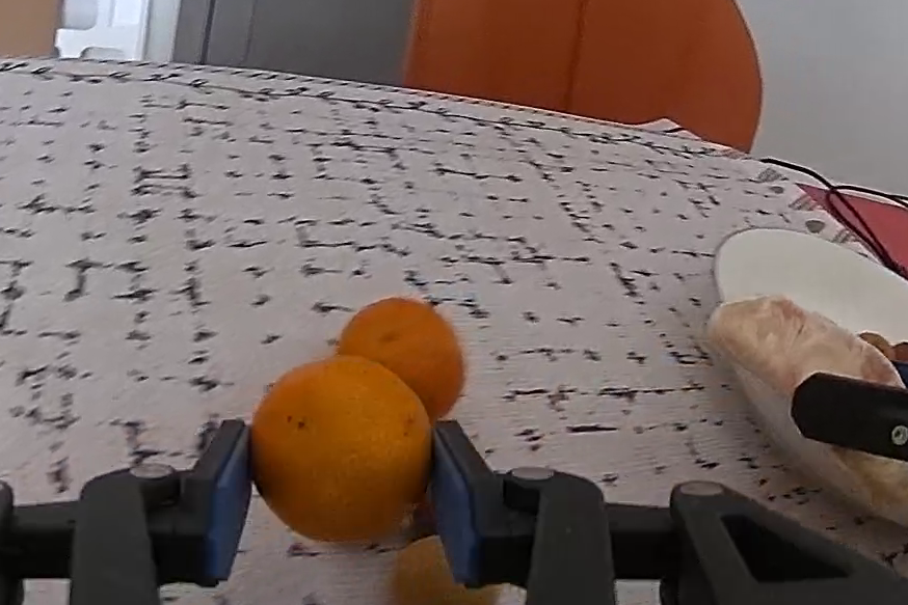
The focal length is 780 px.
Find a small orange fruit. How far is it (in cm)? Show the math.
Pixel: (338, 436)
Edges: (340, 357), (340, 541)
Apparent size = 541 - 357 = 184 px
True size ≈ 3.5 cm
Depth = focal length * true size / apparent size = 780 * 3.5 / 184 = 14.8 cm
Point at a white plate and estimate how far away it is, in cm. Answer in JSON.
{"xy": [758, 263], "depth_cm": 33.9}
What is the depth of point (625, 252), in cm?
37.1
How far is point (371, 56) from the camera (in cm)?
173.7
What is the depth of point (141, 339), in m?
0.247
